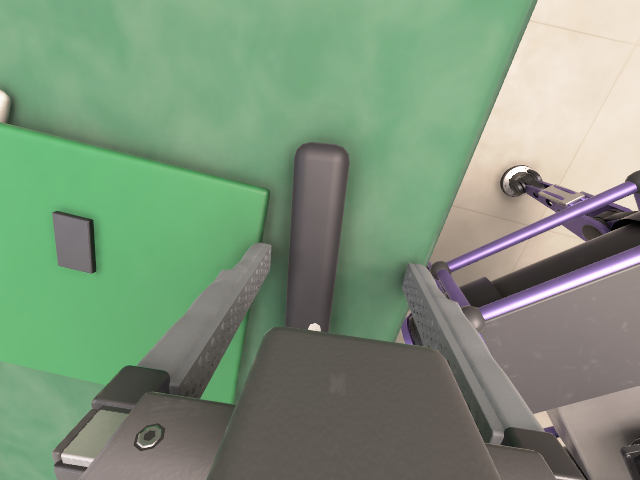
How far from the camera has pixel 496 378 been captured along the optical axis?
8.6 centimetres

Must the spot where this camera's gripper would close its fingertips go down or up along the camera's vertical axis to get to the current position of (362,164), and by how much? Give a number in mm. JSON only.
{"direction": "up", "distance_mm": 56}

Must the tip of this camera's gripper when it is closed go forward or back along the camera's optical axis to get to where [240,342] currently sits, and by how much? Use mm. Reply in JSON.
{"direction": "forward", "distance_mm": 26}

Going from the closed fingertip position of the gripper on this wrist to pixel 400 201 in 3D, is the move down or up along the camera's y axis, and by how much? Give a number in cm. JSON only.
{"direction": "up", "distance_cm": 3.7}

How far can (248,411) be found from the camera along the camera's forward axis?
3.4 cm

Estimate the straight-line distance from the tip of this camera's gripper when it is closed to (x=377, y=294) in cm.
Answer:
3.3

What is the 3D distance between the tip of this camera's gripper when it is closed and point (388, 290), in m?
0.036

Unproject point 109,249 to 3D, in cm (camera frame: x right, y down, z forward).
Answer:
(-12.9, 0.6, 17.4)

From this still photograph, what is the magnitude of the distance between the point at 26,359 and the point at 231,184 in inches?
8.53

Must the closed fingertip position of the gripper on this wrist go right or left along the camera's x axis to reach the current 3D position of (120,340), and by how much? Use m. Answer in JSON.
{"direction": "left", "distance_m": 0.151}

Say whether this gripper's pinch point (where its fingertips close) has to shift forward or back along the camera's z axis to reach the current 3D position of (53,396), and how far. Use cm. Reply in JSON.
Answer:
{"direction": "forward", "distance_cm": 8.5}

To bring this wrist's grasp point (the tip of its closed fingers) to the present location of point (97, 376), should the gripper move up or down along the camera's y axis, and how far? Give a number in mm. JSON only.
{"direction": "down", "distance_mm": 87}

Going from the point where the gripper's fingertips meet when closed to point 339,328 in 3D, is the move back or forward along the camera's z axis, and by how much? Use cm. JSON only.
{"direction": "forward", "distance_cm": 2.1}

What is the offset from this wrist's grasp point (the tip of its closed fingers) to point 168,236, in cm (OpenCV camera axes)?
(-10.0, -1.8, 0.1)

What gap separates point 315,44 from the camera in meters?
0.136

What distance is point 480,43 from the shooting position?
127 mm

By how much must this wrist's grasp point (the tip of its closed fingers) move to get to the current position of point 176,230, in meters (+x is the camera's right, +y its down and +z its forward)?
(-0.095, -0.021, -0.001)

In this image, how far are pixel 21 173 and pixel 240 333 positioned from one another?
156 mm

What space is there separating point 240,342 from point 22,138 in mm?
169

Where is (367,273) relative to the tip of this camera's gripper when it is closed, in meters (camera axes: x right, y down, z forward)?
(0.019, 0.005, 0.005)
